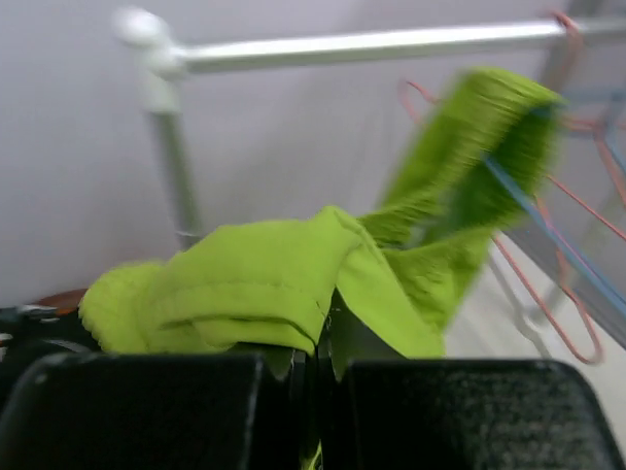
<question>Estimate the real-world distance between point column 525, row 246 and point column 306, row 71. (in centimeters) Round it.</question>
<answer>roughly 64 cm</answer>
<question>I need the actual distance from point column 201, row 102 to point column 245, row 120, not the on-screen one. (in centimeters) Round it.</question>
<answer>roughly 6 cm</answer>
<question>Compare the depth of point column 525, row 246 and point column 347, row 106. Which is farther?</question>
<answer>point column 525, row 246</answer>
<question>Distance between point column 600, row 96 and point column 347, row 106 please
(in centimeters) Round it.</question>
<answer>roughly 45 cm</answer>
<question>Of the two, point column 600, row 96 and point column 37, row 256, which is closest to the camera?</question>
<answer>point column 37, row 256</answer>
